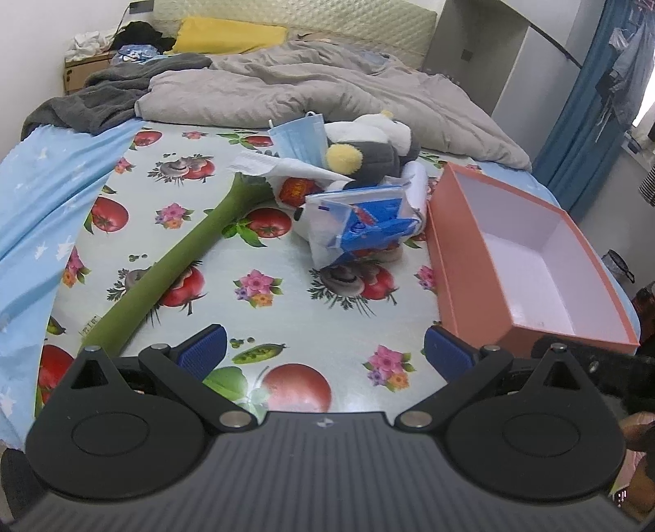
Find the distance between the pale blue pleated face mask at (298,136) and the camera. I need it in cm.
47.5
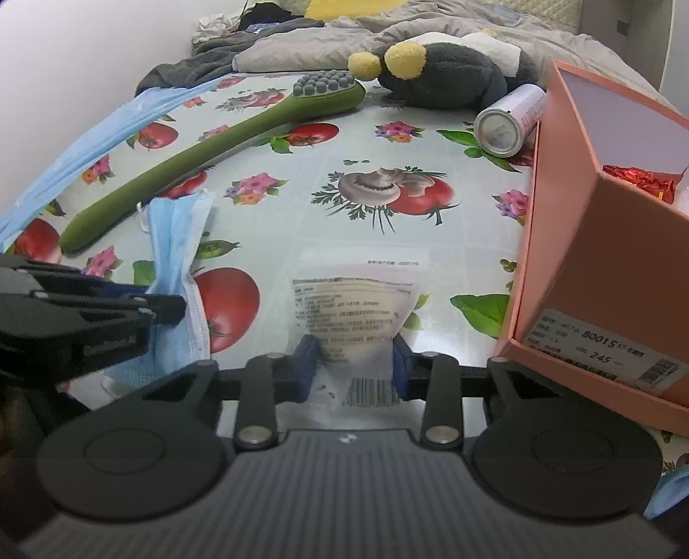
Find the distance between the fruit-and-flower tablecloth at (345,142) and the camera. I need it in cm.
33.8
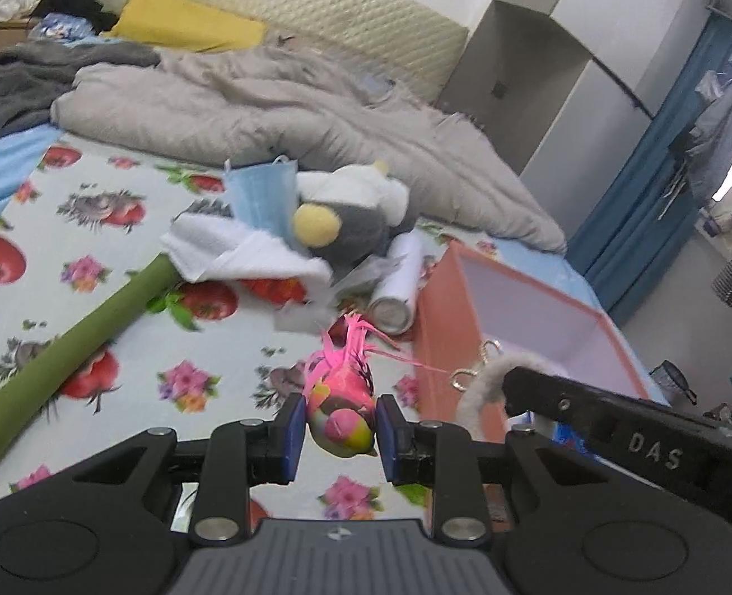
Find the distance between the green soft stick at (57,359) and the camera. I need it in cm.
27.6
